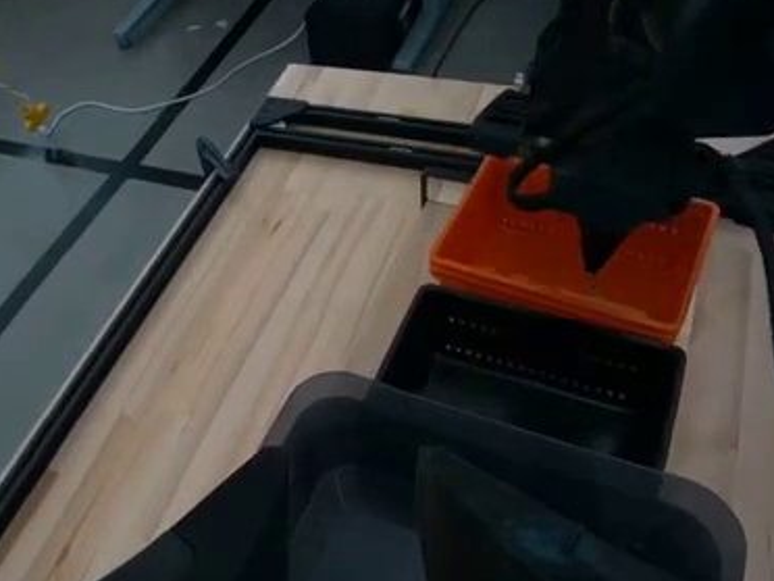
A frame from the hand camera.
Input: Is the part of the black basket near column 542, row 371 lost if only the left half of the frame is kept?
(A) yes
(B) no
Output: (A)
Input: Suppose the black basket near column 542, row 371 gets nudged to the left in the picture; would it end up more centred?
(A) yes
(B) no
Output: (A)
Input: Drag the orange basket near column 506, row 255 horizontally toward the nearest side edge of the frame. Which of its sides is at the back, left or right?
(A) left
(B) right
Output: (A)
